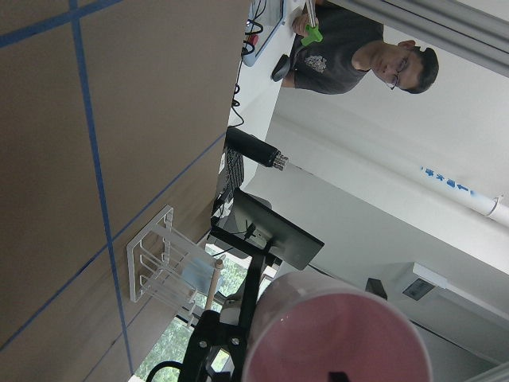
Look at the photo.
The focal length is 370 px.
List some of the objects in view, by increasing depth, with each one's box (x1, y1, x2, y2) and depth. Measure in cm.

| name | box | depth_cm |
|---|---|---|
| black monitor | [223, 189, 324, 270] | 122.3 |
| black keyboard | [224, 147, 244, 202] | 138.5 |
| white pipe | [413, 166, 509, 228] | 241.8 |

